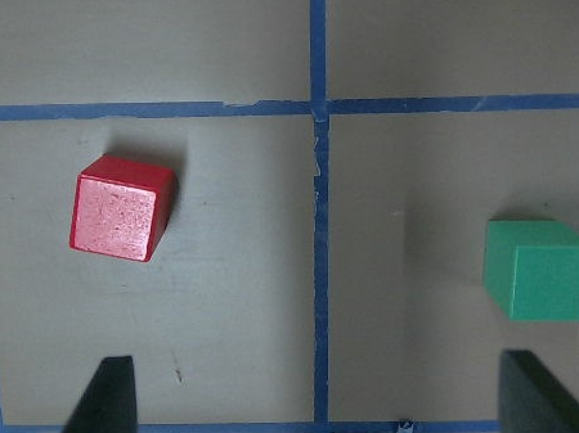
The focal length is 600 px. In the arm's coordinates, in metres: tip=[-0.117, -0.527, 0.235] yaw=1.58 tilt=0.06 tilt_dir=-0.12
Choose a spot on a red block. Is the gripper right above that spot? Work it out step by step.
Red block: pixel (124, 198)
Going straight down, the gripper lands at: (289, 177)
Offset right in the picture ≈ -0.099 m
Offset up in the picture ≈ 0.001 m
Picture right, in the arm's axes = (cos(yaw), sin(yaw)) = (cos(1.58), sin(1.58)) = (-0.009, 1.000)
Picture up, in the arm's axes = (-sin(yaw), cos(yaw)) = (-1.000, -0.009)
Move = offset right · picture right + offset up · picture up = -0.099 · (-0.009, 1.000) + 0.001 · (-1.000, -0.009) = (0.000, -0.099) m
Goal = tip + move = (-0.117, -0.527) + (0.000, -0.099) = (-0.117, -0.626) m
Distance to move = √(0.000² + (-0.099)²) = 0.099 m
Lined up (within 0.02 m)? 0.099 ≥ 0.02, so no
